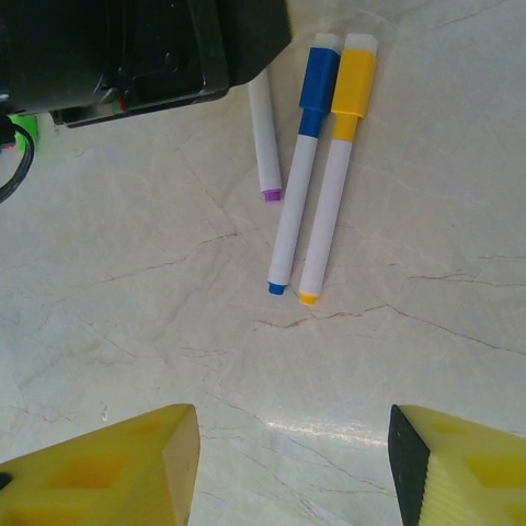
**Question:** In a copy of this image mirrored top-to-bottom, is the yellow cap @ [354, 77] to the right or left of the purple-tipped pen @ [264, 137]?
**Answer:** right

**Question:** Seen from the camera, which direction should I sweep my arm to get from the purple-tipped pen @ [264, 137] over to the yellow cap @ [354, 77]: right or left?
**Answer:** right

